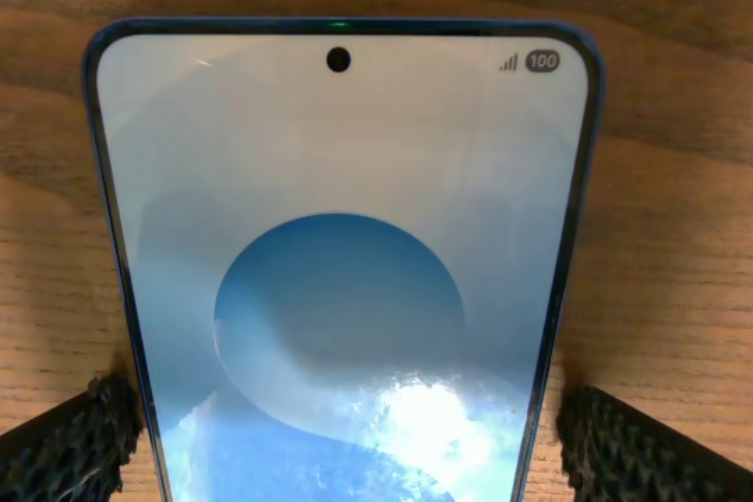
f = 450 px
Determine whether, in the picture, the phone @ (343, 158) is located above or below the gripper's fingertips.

above

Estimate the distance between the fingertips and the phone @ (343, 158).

5.5cm

